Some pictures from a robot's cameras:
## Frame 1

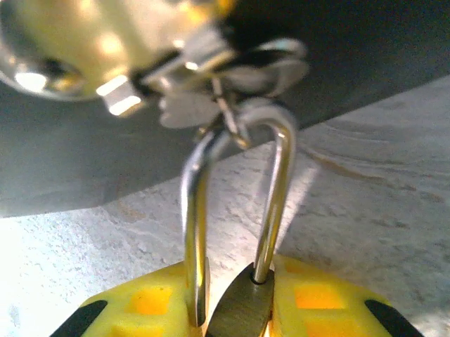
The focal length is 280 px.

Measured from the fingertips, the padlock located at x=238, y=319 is twenty-five millimetres away.
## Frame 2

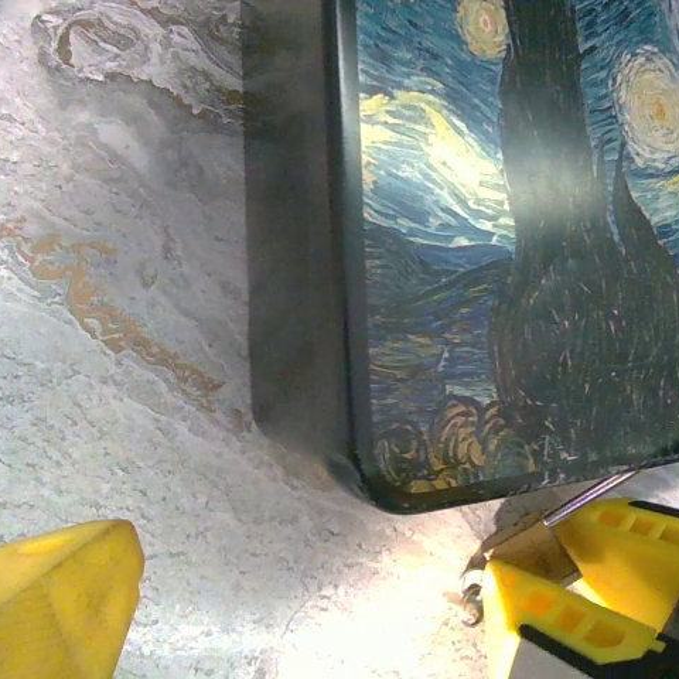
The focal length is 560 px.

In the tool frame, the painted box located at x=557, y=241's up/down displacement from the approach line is thirty-eight millimetres up.
